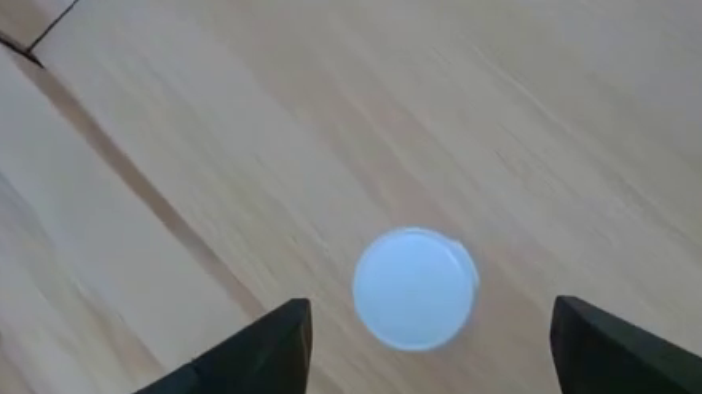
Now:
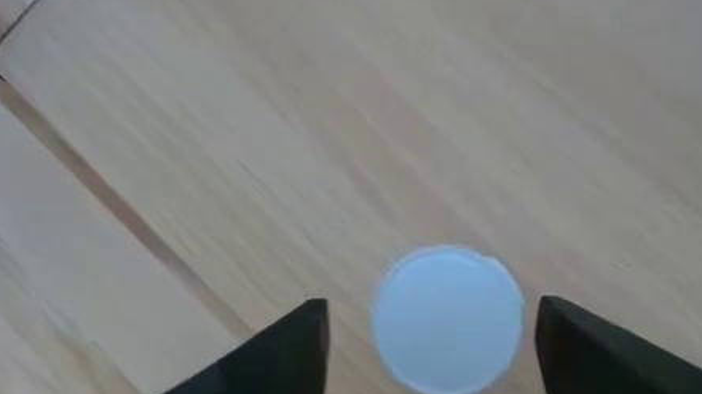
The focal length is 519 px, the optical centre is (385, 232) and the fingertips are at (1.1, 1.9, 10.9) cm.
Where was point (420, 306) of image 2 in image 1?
[393, 275]
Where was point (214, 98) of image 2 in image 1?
[231, 93]
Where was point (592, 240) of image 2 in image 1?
[555, 231]
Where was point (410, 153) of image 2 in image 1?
[400, 148]
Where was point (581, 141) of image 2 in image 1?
[551, 143]
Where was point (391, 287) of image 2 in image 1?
[370, 259]
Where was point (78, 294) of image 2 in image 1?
[103, 266]
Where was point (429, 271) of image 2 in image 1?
[401, 247]
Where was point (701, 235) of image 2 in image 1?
[652, 232]
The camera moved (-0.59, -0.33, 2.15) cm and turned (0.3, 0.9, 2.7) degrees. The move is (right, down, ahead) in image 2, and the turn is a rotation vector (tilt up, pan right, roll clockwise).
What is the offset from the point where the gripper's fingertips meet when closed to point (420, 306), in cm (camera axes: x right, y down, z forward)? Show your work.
In image 1: (393, 275)
Lens distortion: small
Without the rotation = (393, 275) rotated by (-0.3, -0.9, -2.7) degrees = (387, 277)
Disparity in x = 387 - 420 = -33 px
Pixels from centre = 387 - 385 = 2 px
Depth = (focal length · move right - pixels from centre · move ahead) / disparity = (519 · (-0.59) - 2 · 2.15) / (-33) = (-306.21 - 4.3) / (-33) = -310.51 / (-33) = 9.4 cm
Right of the camera = (x - centre x) · depth / focal length = (420 - 385) · 9.4 / 519 = 0.6 cm
Down from the camera = (y - centre y) · depth / focal length = (306 - 232) · 9.4 / 519 = 1.3 cm
From the fingertips = (right, down, depth) - fingertips = (0.6, 1.3, 9.4) - (1.1, 1.9, 10.9) = (-0.5, -0.6, -1.5) cm
Would closing now pinch that exact spot? maybe
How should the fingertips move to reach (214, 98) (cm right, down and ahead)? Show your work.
In image 1: (231, 93)
Lens distortion: small
Without the rotation = (231, 93) rotated by (-0.3, -0.9, -2.7) degrees = (216, 103)
Disparity in y = 103 - 98 = 5 px, too small to triangulate
Depth ≈ 17.4 cm
Right of the camera = (x - centre x) · depth / focal length = (214 - 385) · 17.4 / 519 = -5.7 cm
Down from the camera = (y - centre y) · depth / focal length = (98 - 232) · 17.4 / 519 = -4.5 cm
From the fingertips = (right, down, depth) - fingertips = (-5.7, -4.5, 17.4) - (1.1, 1.9, 10.9) = (-6.8, -6.4, 6.5) cm
Would closing now pinch that exact spot? no
